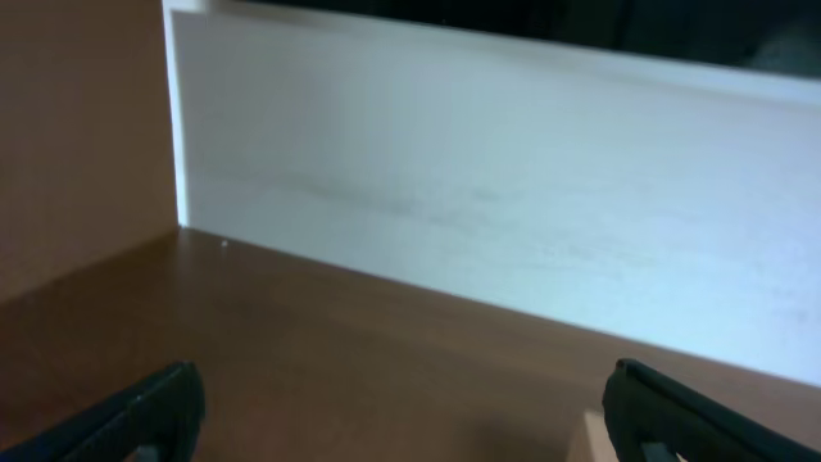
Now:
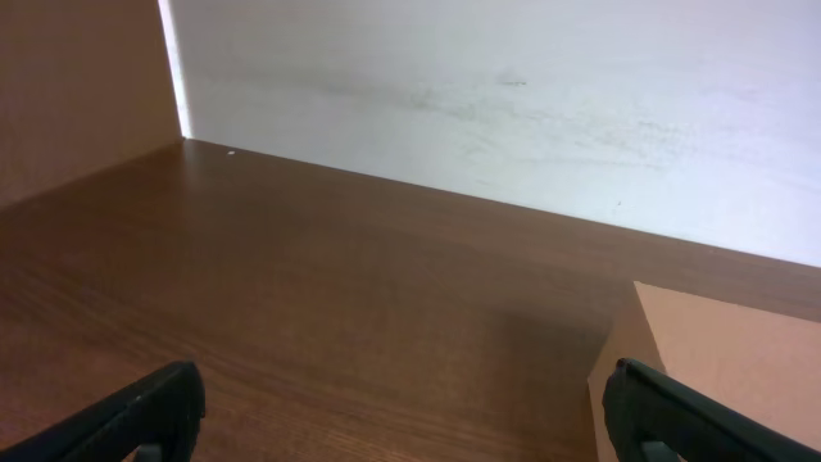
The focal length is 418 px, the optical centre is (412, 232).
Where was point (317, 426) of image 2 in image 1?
out of view
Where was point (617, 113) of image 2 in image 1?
[581, 229]
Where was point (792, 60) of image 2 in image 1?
[724, 195]
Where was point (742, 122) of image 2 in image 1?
[689, 243]
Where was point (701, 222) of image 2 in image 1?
[660, 328]
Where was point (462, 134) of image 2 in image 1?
[443, 238]
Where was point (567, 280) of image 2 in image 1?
[537, 388]
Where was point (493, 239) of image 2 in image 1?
[469, 342]
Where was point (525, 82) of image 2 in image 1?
[499, 198]
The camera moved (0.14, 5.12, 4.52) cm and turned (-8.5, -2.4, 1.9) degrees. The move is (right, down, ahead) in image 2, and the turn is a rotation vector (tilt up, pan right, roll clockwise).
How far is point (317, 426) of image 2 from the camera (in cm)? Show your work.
In image 1: out of view, so can't triangulate
Depth ≈ 27.7 cm
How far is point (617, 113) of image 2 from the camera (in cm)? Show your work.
In image 1: (581, 229)
Lens distortion: small
Without the rotation = (581, 229) rotated by (8.5, 2.4, -1.9) degrees = (603, 160)
Shift in y = 160 - 113 = 47 px
Pixels from centre = 160 - 232 = -72 px
Depth = (focal length · move down - pixels from centre · move ahead) / shift = (418 · 5.12 - (-72) · 4.52) / 47 = (2140.16 - (-325.44)) / 47 = 2465.6 / 47 = 52.5 cm
